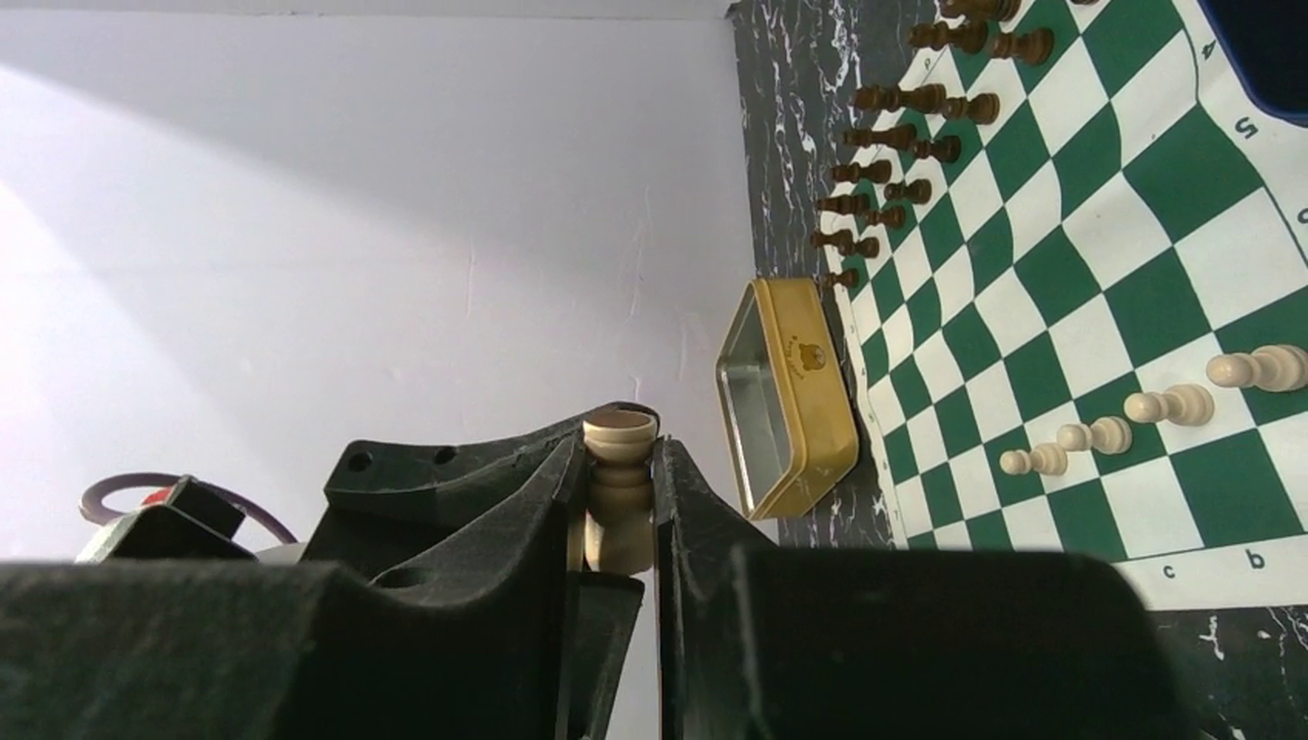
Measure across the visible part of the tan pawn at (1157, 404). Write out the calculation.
Physical size ≈ 3.1 cm
Opposite edges: (1125, 404), (1213, 404)
Size in the image = 1213 - 1125 = 88 px
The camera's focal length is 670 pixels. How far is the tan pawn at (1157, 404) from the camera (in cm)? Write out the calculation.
Distance from the camera = focal length * physical size / size in the image = 670 * 3.1 / 88 = 23.6 cm
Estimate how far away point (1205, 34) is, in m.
0.239
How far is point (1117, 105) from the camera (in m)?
0.277
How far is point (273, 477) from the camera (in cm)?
71.4
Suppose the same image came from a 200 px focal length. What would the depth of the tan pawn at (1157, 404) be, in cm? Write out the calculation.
Distance from the camera = focal length * physical size / size in the image = 200 * 3.1 / 88 = 7.0 cm
